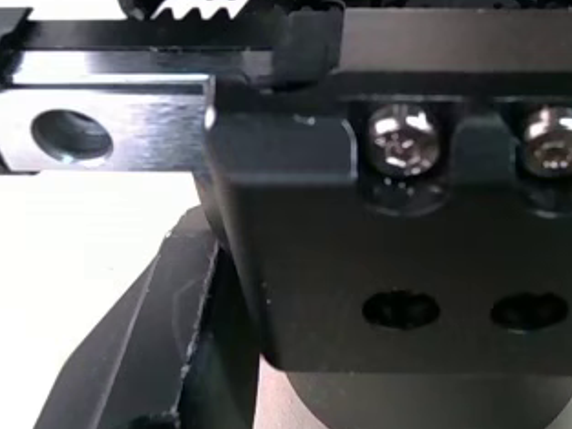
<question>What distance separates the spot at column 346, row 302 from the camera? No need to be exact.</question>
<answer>About 6 cm</answer>
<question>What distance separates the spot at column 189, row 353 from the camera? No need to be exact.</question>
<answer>About 7 cm</answer>
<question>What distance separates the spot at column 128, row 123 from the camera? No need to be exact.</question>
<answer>About 6 cm</answer>
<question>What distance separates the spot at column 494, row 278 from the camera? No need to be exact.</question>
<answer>About 6 cm</answer>
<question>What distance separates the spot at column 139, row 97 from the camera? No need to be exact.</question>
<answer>About 6 cm</answer>
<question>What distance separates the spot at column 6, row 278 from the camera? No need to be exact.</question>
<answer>About 13 cm</answer>
